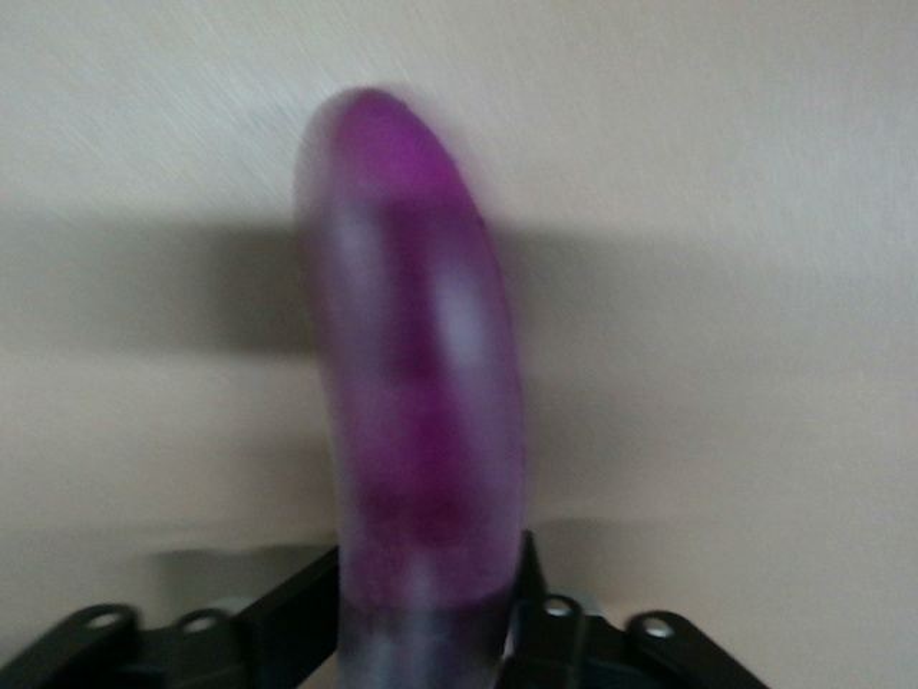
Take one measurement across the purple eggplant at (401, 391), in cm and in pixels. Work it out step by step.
True span ≈ 4.1 cm
Opposite edges: (328, 398), (518, 380)
Span in pixels = √((518 − 328)² + (398 − 380)²) = 191 px
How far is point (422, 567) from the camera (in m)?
0.112
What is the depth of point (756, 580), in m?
0.178
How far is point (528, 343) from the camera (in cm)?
14.1
